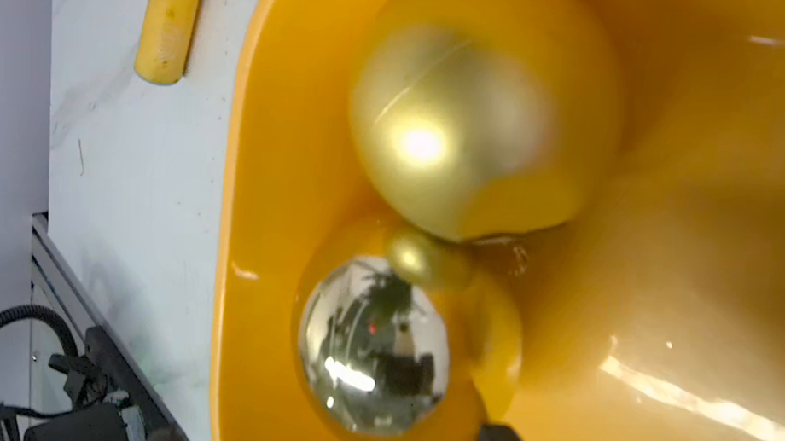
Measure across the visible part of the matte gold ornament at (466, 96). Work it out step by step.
Real span ≈ 5.4 cm
Edge pixels: (364, 63), (618, 146)
Apparent span = √((618 − 364)² + (146 − 63)²) = 267 px
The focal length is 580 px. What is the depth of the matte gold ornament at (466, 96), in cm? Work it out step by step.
Depth = focal length × real span / apparent span = 580 × 5.4 / 267 = 11.7 cm
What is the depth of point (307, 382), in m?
0.143
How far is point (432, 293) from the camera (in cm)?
13.3
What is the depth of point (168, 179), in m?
0.338
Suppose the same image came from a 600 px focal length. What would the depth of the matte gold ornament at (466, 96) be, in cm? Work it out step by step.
Depth = focal length × real span / apparent span = 600 × 5.4 / 267 = 12.1 cm
